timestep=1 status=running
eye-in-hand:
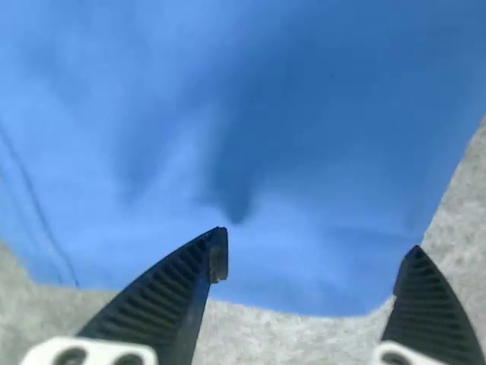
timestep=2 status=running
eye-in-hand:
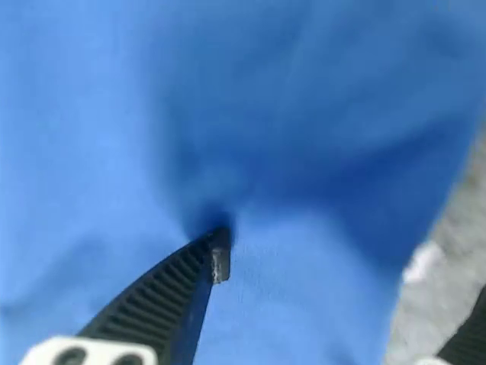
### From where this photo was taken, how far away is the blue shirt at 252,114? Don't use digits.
twelve centimetres

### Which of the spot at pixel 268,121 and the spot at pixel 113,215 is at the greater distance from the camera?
the spot at pixel 113,215

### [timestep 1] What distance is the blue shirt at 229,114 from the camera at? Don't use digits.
thirteen centimetres

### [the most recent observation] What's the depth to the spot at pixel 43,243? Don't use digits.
fourteen centimetres

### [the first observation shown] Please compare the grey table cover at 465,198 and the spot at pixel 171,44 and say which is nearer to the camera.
the spot at pixel 171,44

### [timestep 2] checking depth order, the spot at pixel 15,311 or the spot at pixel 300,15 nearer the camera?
the spot at pixel 300,15

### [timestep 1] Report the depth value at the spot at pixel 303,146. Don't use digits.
fourteen centimetres

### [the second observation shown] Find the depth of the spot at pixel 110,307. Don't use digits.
nine centimetres

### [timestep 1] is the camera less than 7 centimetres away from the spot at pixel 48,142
no

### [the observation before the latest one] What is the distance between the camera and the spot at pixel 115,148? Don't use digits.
fourteen centimetres

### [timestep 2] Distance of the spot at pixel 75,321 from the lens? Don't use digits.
sixteen centimetres

